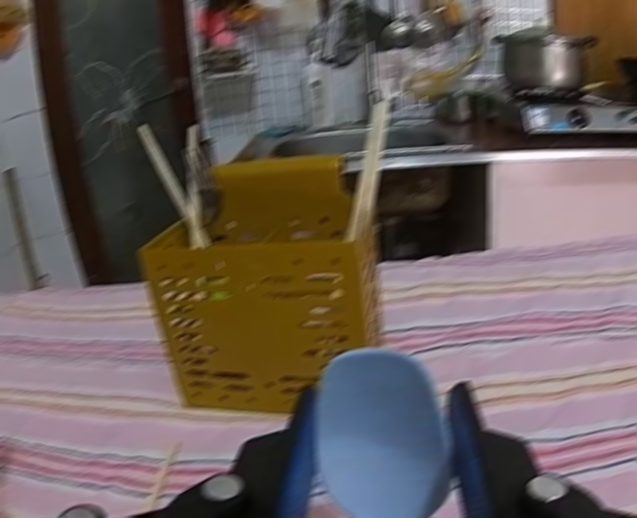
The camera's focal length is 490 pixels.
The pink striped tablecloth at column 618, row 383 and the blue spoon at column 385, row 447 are 1 foot apart.
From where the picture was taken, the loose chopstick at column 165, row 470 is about 1 foot away.
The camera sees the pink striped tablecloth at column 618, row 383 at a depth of 1 foot.
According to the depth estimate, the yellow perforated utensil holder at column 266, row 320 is 1 foot from the camera.
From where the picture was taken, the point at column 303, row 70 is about 5 feet away.
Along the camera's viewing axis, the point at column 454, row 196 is 4 feet out.
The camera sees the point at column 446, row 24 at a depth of 4 feet.
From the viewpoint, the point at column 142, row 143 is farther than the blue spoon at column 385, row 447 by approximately 5 feet.
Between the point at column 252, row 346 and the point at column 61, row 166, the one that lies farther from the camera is the point at column 61, row 166.
